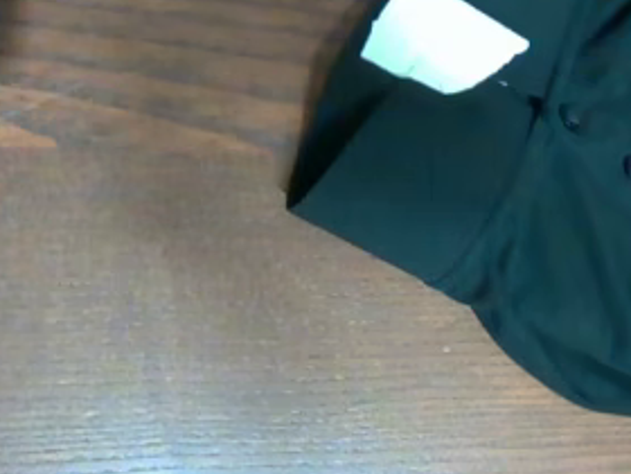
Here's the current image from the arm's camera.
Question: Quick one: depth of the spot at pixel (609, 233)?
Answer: about 309 mm

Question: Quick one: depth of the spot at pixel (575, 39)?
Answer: about 317 mm

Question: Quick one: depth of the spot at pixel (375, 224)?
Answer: about 298 mm

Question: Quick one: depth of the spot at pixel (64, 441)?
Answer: about 282 mm

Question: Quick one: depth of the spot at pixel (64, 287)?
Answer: about 288 mm

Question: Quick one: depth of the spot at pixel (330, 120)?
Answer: about 303 mm

